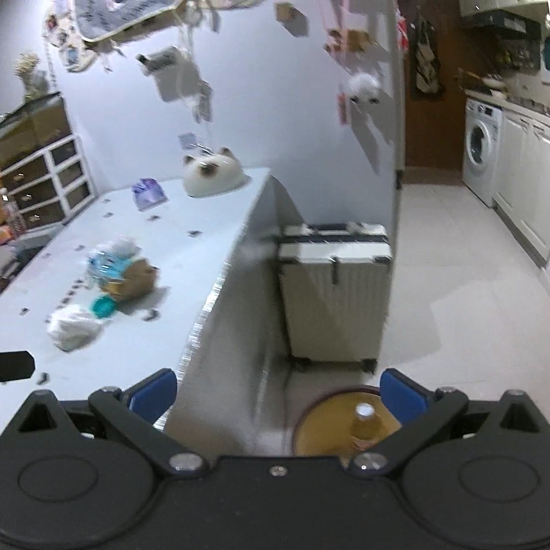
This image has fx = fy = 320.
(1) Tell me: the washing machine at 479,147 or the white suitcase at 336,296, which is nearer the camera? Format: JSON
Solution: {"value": "white suitcase"}
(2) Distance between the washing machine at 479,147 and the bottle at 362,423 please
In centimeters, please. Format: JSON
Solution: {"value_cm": 255.5}
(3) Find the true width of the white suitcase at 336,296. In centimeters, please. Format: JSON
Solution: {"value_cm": 33.9}
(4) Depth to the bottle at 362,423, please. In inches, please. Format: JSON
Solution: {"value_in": 23.2}
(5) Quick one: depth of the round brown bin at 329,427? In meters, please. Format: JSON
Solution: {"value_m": 0.625}
